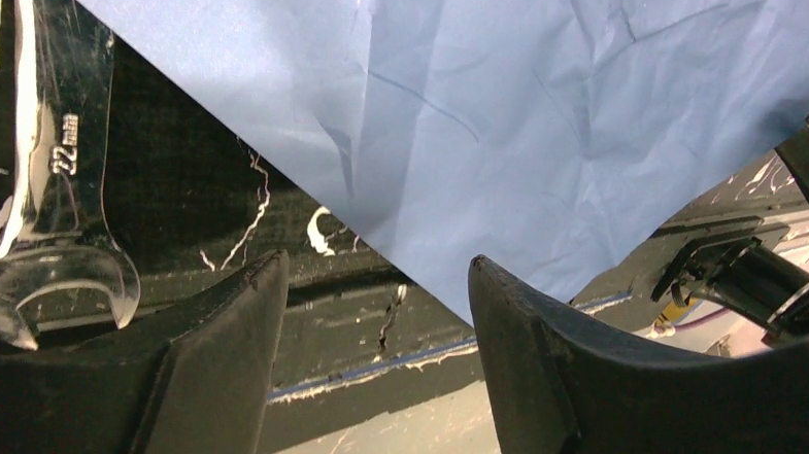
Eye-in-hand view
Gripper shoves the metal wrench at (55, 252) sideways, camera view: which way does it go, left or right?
left
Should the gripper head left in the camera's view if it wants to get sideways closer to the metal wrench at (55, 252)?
yes
